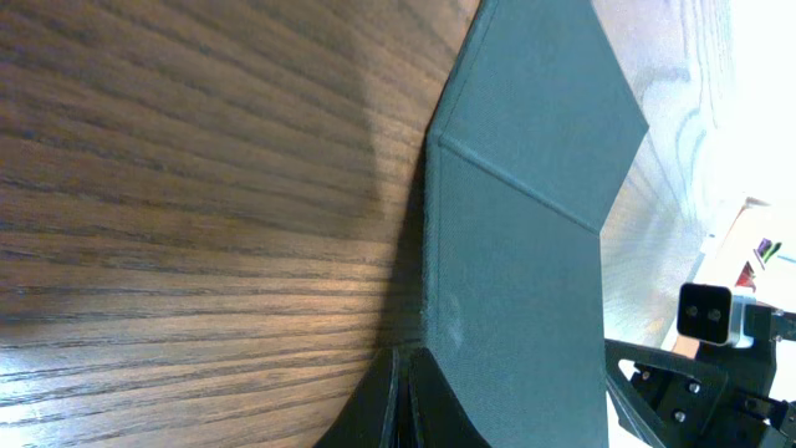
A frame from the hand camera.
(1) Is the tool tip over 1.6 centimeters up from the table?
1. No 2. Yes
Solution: 2
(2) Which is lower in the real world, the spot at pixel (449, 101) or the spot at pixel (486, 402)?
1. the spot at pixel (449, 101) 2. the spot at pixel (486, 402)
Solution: 1
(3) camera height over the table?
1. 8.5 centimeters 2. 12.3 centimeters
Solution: 1
